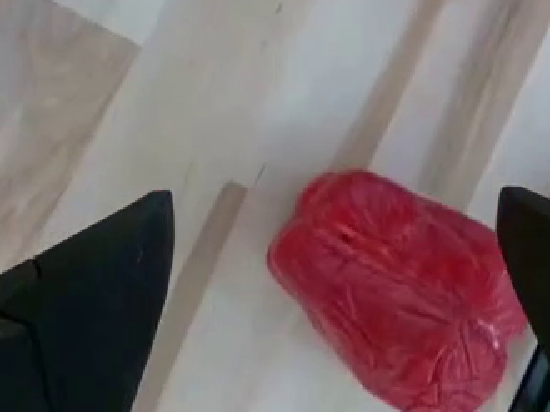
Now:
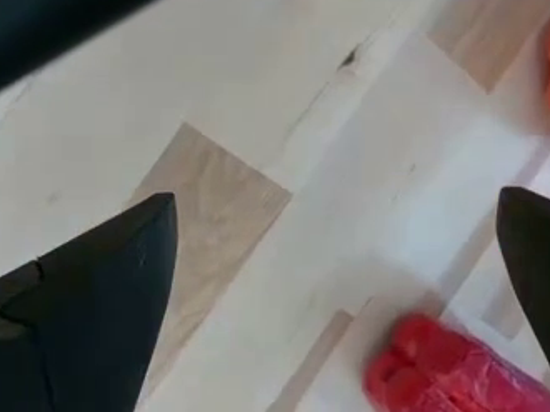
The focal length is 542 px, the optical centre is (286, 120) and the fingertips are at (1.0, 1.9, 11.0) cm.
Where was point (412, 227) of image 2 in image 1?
[295, 75]
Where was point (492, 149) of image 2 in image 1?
out of view
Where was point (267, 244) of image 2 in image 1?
[121, 103]
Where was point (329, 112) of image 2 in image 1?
out of view
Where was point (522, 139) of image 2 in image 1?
out of view
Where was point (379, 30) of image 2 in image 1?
out of view
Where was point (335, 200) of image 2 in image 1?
[194, 51]
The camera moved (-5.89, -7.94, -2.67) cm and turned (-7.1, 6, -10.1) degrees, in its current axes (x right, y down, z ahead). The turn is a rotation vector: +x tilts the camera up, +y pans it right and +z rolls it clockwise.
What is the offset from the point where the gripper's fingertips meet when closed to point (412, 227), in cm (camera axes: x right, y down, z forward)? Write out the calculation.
In image 1: (295, 75)
Lens distortion: small
With the camera's turn undone = (295, 75) rotated by (7.1, -6, 10.1) degrees = (252, 4)
Parallax in y = 4 - 227 = -223 px
Pixels from centre = 4 - 120 = -116 px
Depth = (focal length · move down - pixels from centre · move ahead) / parallax = (542 · (-7.94) - (-116) · (-2.67)) / (-223) = (-4303.48 - 309.72) / (-223) = -4613.2 / (-223) = 20.7 cm
Right of the camera = (x - centre x) · depth / focal length = (412 - 286) · 20.7 / 542 = 4.8 cm
Down from the camera = (y - centre y) · depth / focal length = (227 - 120) · 20.7 / 542 = 4.1 cm
From the fingertips = (right, down, depth) - fingertips = (4.8, 4.1, 20.7) - (1.0, 1.9, 11.0) = (3.8, 2.2, 9.7) cm
Would closing now pinch that exact spot? no
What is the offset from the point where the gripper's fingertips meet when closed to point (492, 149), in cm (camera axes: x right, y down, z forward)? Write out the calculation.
In image 1: out of view, so can't triangulate
Estimated depth ≈ 21.3 cm
Right of the camera = (x - centre x) · depth / focal length = (492 - 286) · 21.3 / 542 = 8.1 cm
Down from the camera = (y - centre y) · depth / focal length = (149 - 120) · 21.3 / 542 = 1.1 cm
From the fingertips = (right, down, depth) - fingertips = (8.1, 1.1, 21.3) - (1.0, 1.9, 11.0) = (7.1, -0.8, 10.3) cm
Would closing now pinch that exact spot? no
